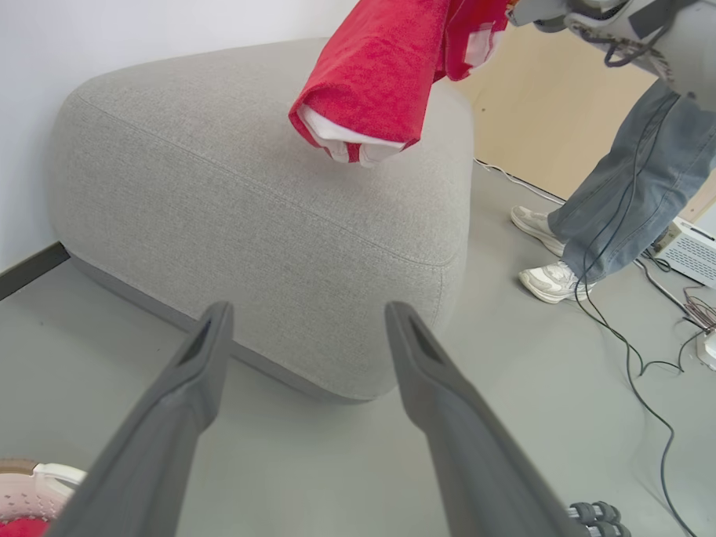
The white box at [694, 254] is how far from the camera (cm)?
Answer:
Approximately 173.6cm.
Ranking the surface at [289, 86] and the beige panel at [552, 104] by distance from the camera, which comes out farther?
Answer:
The beige panel at [552, 104] is further away.
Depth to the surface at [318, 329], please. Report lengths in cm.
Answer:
It's roughly 45.3cm from the lens.
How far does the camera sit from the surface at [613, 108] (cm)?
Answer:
Somewhere near 166.1cm.
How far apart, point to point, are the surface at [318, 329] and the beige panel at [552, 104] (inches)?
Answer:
Looks like 68.1in.
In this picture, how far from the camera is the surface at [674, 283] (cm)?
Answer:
About 167.1cm from the camera.
